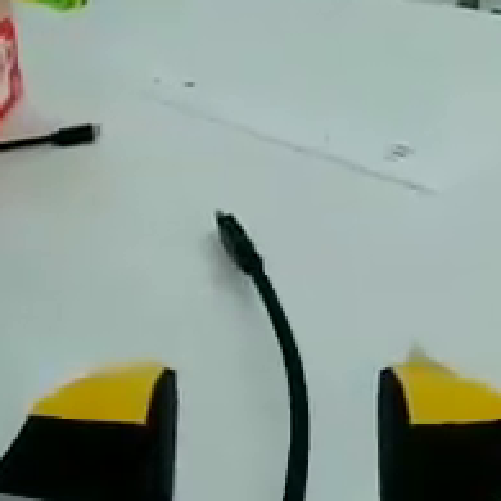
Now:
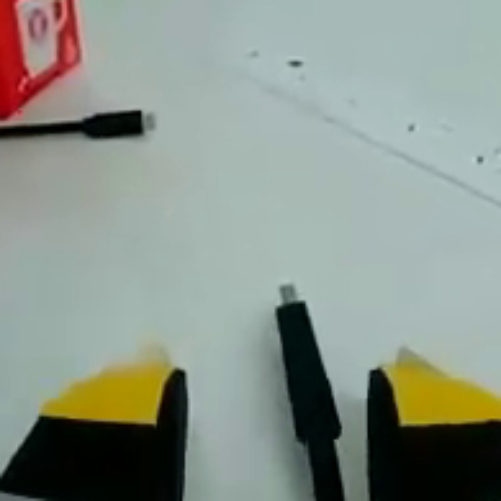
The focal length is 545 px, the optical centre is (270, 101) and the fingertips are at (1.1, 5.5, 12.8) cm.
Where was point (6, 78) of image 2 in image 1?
out of view
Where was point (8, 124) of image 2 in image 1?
out of view
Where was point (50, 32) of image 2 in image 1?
[5, 70]
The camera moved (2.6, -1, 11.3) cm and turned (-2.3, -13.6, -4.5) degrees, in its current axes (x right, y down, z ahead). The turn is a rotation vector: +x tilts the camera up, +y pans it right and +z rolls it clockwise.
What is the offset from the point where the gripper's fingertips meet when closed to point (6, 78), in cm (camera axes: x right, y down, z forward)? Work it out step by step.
In image 1: out of view, so can't triangulate
Estimated depth ≈ 26.7 cm
Right of the camera ≈ -14.1 cm
Down from the camera ≈ -1.2 cm
Offset = (right, down, depth) − fingertips = (-14.1, -1.2, 26.7) − (1.1, 5.5, 12.8) = (-15.2, -6.7, 13.9) cm
Between the fingers? no
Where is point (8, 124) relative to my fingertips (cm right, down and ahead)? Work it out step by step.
In image 1: out of view, so can't triangulate
Estimated depth ≈ 26.6 cm
Right of the camera ≈ -13.9 cm
Down from the camera ≈ 1.2 cm
Offset = (right, down, depth) − fingertips = (-13.9, 1.2, 26.6) − (1.1, 5.5, 12.8) = (-15.0, -4.3, 13.8) cm
Between the fingers? no
